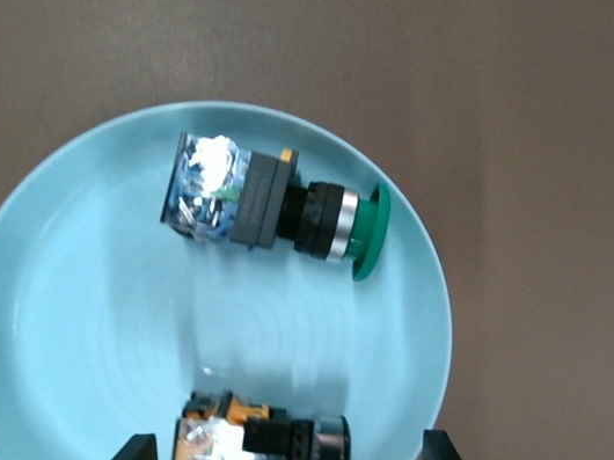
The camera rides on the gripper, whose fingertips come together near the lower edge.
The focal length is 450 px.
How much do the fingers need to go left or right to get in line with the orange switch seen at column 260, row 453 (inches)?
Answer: 0.5 in left
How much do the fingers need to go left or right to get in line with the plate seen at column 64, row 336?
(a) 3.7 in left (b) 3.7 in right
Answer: a
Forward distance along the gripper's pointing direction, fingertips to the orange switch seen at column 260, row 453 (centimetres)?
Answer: 0.6 cm
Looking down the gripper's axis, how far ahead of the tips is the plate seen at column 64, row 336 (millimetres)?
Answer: 18 mm
